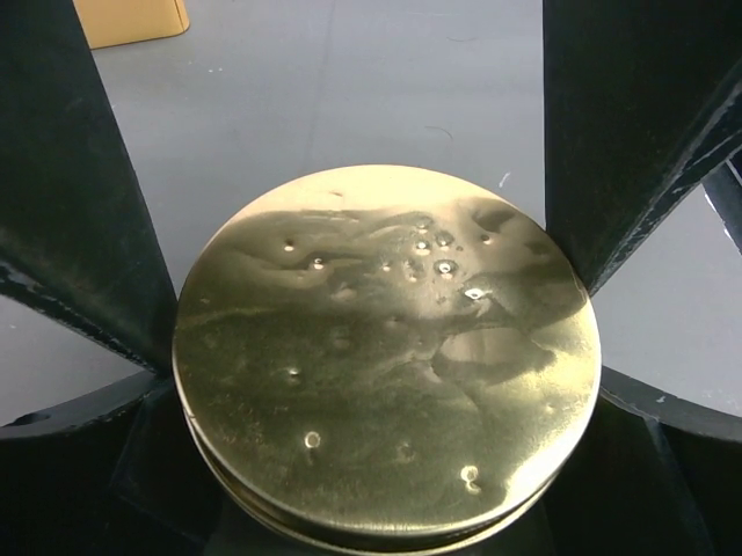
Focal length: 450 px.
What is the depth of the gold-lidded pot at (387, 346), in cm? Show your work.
Physical size ≈ 7.4 cm
Opposite edges: (174, 356), (599, 364)
Size in pixels = √((599 − 174)² + (364 − 356)²) = 425 px
Distance from the camera = focal length × physical size / size in pixels = 450 × 7.4 / 425 = 7.8 cm
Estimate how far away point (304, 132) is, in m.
0.218
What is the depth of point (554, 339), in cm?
8.1
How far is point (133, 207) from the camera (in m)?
0.092
